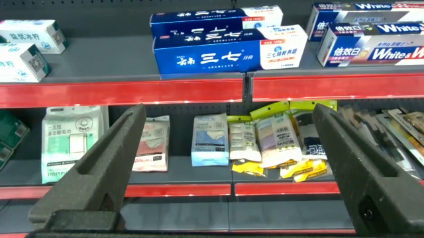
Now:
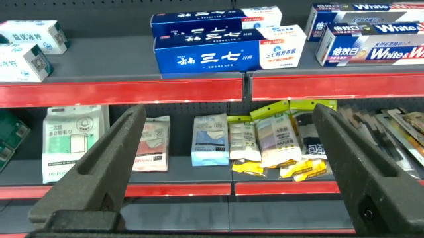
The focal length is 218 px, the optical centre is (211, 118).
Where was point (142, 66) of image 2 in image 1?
[141, 66]
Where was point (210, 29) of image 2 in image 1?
[210, 29]
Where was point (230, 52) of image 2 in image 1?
[230, 52]
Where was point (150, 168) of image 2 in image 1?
[149, 169]
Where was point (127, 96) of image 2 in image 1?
[126, 96]
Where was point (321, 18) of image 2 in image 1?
[323, 17]
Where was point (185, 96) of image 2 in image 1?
[185, 97]
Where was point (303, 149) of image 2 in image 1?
[303, 150]
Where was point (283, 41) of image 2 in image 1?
[284, 42]
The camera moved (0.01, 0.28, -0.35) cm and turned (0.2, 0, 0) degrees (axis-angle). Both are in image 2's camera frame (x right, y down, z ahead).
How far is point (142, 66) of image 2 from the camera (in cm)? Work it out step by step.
Match in image 1: (141, 66)
Lens distortion: small
Corrected for the turn = (141, 66) rotated by (-0.2, 0, 0) degrees = (141, 67)
Shift in x = 141 - 142 = -1 px, too small to triangulate
Estimated depth ≈ 35.4 cm
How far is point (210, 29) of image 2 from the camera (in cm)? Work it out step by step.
Match in image 1: (210, 29)
Lens distortion: small
Corrected for the turn = (210, 29) rotated by (-0.2, 0, 0) degrees = (210, 30)
Shift in y = 30 - 29 = 1 px, too small to triangulate
Estimated depth ≈ 36.3 cm
